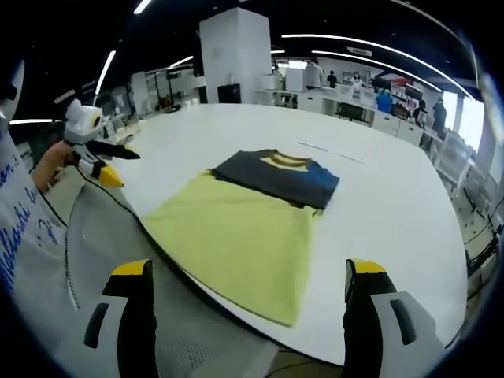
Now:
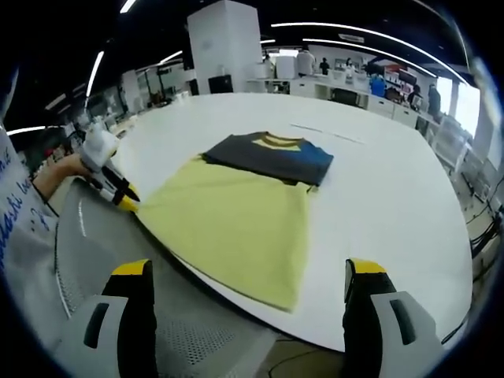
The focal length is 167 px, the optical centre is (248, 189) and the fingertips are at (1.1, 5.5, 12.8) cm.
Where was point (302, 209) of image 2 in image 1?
[307, 232]
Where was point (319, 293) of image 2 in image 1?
[319, 308]
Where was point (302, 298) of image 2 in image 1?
[303, 313]
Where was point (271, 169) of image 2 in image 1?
[278, 190]
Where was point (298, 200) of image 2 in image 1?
[303, 223]
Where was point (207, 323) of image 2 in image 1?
[208, 332]
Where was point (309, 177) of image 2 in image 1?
[315, 200]
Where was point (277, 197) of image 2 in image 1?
[283, 218]
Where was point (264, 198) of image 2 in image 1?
[270, 219]
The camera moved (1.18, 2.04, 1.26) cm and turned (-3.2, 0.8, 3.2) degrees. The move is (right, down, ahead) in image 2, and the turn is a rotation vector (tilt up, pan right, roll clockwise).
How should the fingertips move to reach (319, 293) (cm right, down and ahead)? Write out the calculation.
In image 1: (319, 308)
Lens distortion: too large to triangulate
Depth ≈ 17.6 cm
Right of the camera ≈ 9.4 cm
Down from the camera ≈ 13.8 cm
From the fingertips = (right, down, depth) - fingertips = (9.4, 13.8, 17.6) - (1.1, 5.5, 12.8) = (8.3, 8.3, 4.8) cm
Between the fingers? no
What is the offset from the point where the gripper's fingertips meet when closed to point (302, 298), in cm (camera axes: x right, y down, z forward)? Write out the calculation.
In image 1: (303, 313)
Lens distortion: too large to triangulate
Depth ≈ 17.5 cm
Right of the camera ≈ 6.9 cm
Down from the camera ≈ 14.1 cm
From the fingertips = (right, down, depth) - fingertips = (6.9, 14.1, 17.5) - (1.1, 5.5, 12.8) = (5.8, 8.6, 4.7) cm
Between the fingers? no
